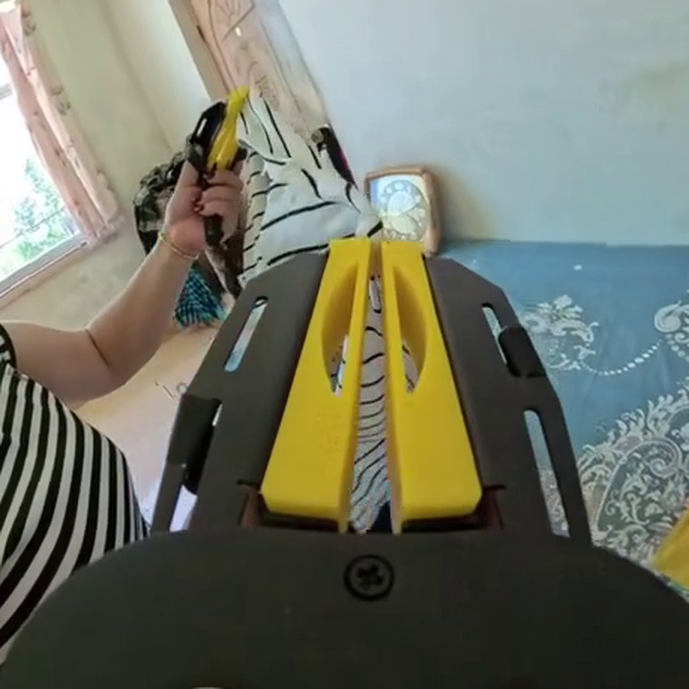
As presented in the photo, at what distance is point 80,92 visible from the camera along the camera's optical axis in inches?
111.47

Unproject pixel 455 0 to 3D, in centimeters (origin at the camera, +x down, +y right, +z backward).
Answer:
(-116.1, 37.6, -107.8)

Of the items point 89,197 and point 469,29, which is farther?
point 89,197

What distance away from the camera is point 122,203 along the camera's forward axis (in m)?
3.306

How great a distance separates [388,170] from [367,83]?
0.406 m

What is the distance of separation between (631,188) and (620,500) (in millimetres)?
1001

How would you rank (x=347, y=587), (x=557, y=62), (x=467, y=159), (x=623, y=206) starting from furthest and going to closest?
(x=467, y=159) → (x=623, y=206) → (x=557, y=62) → (x=347, y=587)

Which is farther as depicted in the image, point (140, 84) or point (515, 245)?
point (140, 84)

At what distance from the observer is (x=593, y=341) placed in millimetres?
994

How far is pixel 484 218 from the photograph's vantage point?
1.612 metres

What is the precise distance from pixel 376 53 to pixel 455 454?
1835 mm

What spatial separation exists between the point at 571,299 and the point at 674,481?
682mm

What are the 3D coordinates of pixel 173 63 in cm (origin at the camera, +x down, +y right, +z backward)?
(-207.6, -137.7, -258.7)

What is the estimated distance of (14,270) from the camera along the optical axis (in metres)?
3.035

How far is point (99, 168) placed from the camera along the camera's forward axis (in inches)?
122.04

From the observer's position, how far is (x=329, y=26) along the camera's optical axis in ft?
4.930

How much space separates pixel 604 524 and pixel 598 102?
1174 millimetres

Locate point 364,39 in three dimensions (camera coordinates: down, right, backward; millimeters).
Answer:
(-1256, 67, -1435)

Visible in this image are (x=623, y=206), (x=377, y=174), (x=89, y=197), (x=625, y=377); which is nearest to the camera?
(x=625, y=377)

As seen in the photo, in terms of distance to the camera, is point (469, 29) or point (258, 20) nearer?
point (469, 29)

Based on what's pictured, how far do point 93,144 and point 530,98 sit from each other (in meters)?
3.544

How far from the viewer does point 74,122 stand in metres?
2.863

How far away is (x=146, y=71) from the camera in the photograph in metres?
2.943
